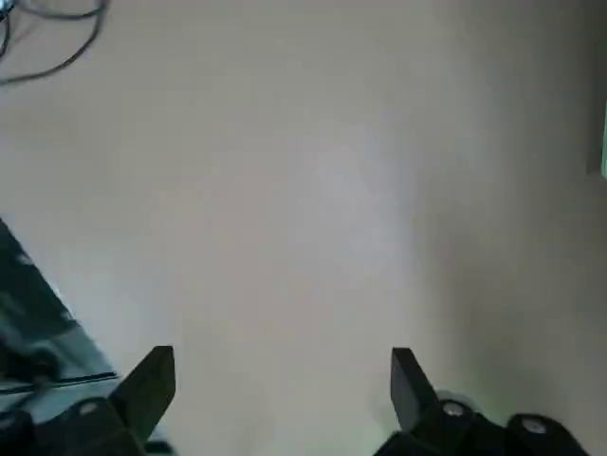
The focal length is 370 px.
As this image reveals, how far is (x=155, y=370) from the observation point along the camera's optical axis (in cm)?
12.2

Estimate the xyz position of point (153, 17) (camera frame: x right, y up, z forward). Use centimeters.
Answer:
(-20.9, 29.6, 50.0)

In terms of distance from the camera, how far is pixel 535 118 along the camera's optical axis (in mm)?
415

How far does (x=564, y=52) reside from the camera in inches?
15.09

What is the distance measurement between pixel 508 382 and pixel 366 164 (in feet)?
1.320

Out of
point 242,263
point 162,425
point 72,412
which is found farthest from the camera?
point 162,425

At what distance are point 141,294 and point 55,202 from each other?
0.239m

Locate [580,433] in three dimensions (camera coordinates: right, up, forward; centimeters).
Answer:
(42.3, -30.7, 56.1)

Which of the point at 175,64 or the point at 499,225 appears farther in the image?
the point at 175,64

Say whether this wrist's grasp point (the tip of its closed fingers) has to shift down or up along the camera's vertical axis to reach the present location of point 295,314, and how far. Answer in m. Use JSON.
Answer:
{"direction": "down", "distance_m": 0.090}

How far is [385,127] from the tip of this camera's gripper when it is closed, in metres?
0.379

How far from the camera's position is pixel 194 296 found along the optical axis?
69.1cm

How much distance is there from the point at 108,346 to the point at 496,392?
0.799 meters

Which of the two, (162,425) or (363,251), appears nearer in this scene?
(363,251)

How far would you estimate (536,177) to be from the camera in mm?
438

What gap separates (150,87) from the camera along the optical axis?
544mm

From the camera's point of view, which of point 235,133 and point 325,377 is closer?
point 235,133

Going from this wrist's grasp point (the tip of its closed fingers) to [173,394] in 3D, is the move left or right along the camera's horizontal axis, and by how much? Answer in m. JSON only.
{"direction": "left", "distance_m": 0.042}

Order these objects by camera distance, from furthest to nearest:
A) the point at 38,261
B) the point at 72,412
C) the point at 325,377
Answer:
1. the point at 38,261
2. the point at 325,377
3. the point at 72,412

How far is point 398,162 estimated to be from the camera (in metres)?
0.480

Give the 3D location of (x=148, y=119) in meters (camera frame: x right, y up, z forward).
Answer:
(-0.243, 0.177, 0.567)

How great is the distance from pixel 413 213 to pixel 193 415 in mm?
701

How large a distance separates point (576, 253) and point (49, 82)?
81.7 centimetres

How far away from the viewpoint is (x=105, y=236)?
69.8 cm

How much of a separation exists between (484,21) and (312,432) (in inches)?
29.51

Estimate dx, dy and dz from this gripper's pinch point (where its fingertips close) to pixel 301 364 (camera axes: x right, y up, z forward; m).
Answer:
(0.001, -0.191, 0.523)

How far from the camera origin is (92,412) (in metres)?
0.095
